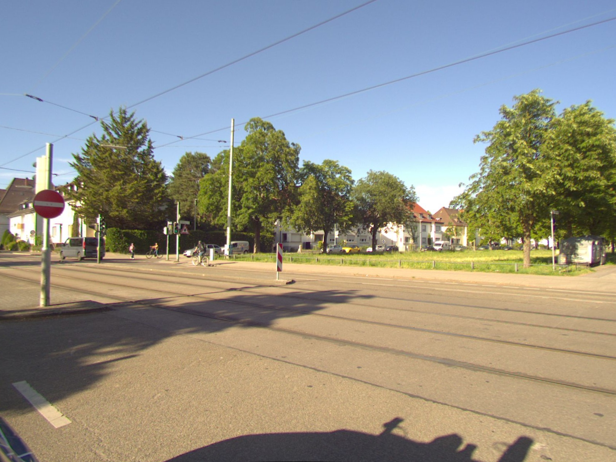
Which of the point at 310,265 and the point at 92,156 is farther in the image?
the point at 92,156

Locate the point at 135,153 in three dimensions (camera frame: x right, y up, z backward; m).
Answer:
(-20.48, 8.95, -44.97)

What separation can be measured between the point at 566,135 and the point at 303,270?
48.7 ft

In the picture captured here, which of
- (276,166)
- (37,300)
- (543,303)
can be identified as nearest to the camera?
(37,300)

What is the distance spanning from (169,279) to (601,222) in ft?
114

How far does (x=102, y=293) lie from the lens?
1072 centimetres

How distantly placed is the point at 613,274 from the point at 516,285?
650 centimetres

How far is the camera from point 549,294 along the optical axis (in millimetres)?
11998

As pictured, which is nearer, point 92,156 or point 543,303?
point 543,303

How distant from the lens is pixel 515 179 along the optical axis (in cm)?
1922

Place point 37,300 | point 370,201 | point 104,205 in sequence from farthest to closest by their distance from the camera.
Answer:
point 370,201
point 104,205
point 37,300

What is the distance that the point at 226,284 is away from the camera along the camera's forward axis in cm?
1339

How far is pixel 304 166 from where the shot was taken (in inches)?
1732

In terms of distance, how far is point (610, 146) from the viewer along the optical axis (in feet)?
57.2

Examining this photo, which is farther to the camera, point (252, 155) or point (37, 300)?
point (252, 155)

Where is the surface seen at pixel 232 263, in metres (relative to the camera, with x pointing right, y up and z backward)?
(-5.85, -2.45, -29.60)

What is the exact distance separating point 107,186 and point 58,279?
32.2m

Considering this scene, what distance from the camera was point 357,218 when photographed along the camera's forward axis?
45598 millimetres

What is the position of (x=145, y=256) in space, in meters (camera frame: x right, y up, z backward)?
(-17.31, -2.68, -40.37)

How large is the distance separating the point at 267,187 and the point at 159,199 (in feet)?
56.6

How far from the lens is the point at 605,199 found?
24205 millimetres

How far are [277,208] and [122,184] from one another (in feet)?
69.0

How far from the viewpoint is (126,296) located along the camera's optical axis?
10.3 meters
